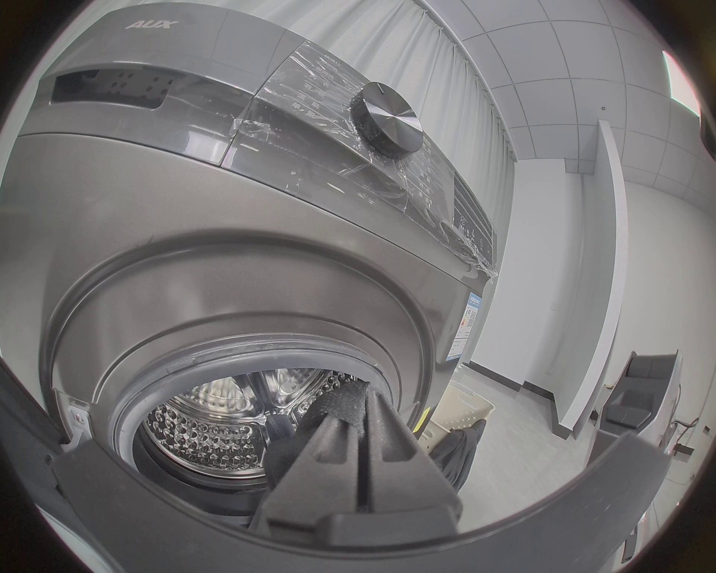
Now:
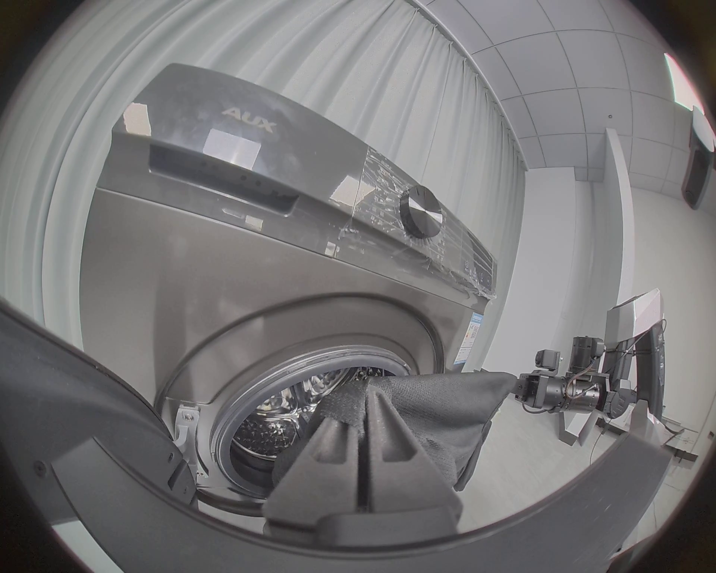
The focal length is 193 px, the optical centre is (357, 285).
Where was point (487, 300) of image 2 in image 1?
[486, 278]
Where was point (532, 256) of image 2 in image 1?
[521, 246]
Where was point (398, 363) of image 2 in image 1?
[365, 362]
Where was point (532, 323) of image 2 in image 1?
[522, 314]
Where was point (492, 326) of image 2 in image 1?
[481, 317]
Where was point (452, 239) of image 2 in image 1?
[441, 180]
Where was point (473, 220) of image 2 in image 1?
hidden
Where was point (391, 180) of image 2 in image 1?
[338, 75]
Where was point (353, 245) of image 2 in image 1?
[260, 148]
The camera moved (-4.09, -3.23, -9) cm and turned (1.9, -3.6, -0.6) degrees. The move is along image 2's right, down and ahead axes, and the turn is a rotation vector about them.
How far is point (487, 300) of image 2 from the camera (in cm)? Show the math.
In image 1: (486, 278)
Lens distortion: too large to triangulate
Depth by eye ~ 36.4 cm
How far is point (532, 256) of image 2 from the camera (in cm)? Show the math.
In image 1: (521, 246)
Lens distortion: too large to triangulate
Depth by eye ~ 181.6 cm
